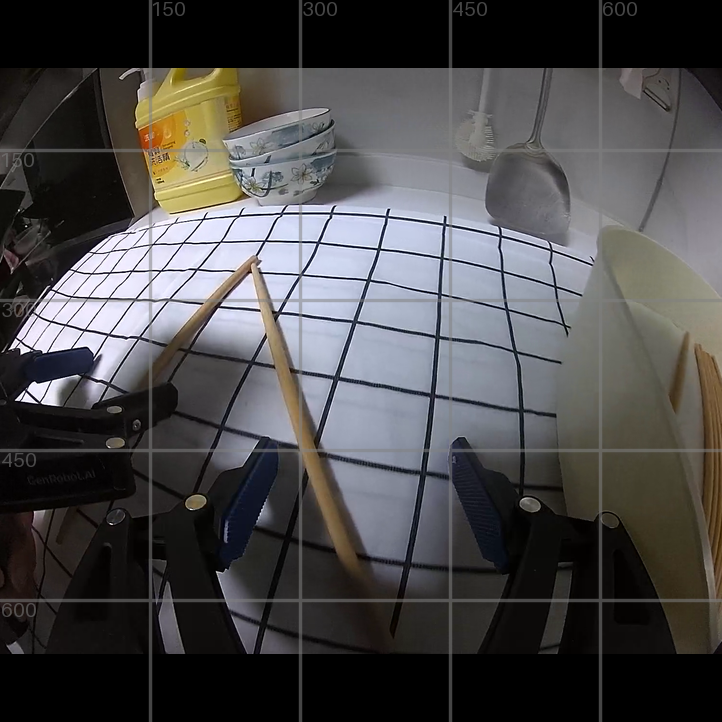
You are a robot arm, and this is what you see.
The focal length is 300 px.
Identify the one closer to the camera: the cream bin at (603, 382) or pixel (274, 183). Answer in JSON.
{"value": "cream bin at (603, 382)"}
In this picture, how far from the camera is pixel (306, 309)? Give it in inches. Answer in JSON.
{"value_in": 6.9}
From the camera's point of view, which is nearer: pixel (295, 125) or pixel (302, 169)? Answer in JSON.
{"value": "pixel (295, 125)"}
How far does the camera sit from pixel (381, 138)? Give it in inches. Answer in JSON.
{"value_in": 11.2}
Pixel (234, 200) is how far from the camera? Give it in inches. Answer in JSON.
{"value_in": 12.3}
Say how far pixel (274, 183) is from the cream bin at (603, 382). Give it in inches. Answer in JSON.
{"value_in": 11.6}
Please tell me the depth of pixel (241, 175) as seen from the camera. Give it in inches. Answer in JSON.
{"value_in": 9.4}
